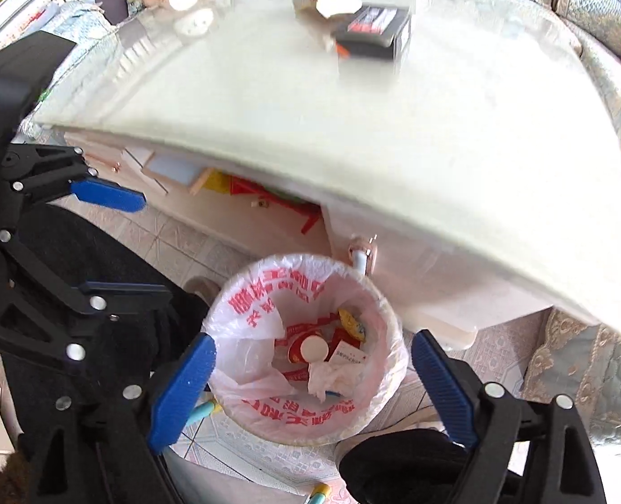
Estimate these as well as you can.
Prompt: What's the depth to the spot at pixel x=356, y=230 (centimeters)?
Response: 28.6 cm

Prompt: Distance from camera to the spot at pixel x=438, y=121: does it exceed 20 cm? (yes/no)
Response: No

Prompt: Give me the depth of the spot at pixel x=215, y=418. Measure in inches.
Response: 20.5 in

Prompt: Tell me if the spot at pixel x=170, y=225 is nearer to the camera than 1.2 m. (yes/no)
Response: Yes

